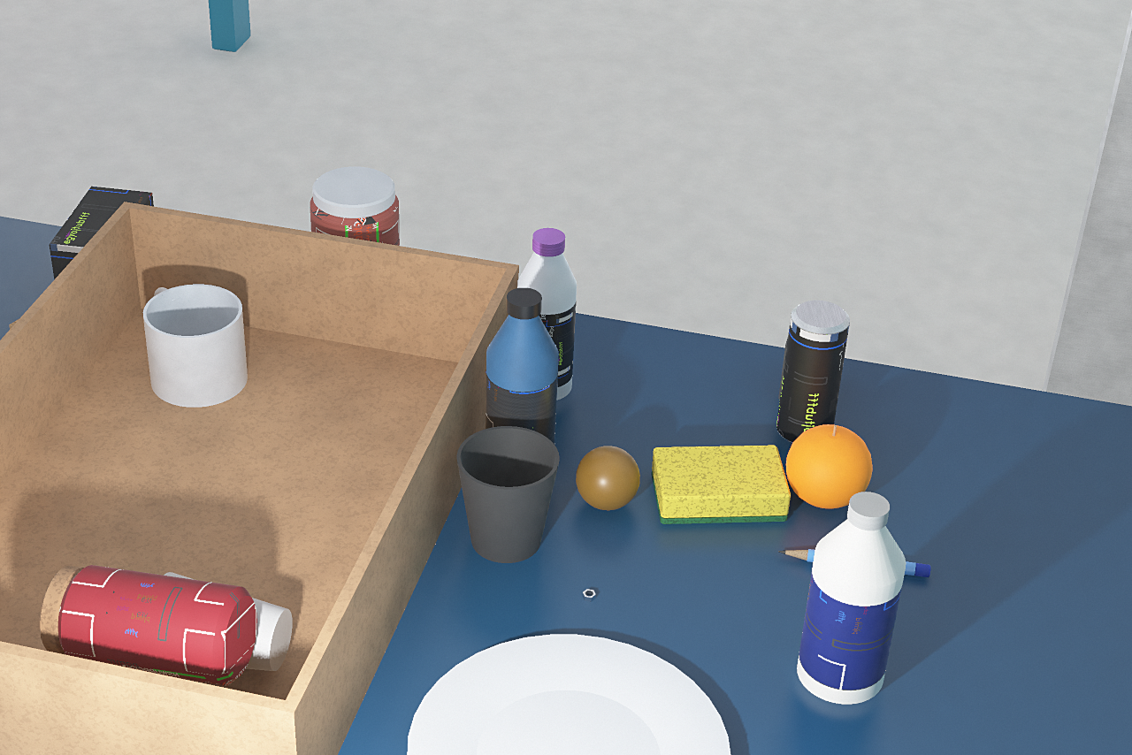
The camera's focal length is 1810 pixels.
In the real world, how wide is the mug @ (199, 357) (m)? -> 0.09
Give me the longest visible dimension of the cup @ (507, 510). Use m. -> 0.12
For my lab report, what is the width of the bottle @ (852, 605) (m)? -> 0.07
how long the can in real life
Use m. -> 0.12
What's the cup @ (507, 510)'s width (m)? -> 0.07
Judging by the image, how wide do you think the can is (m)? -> 0.05
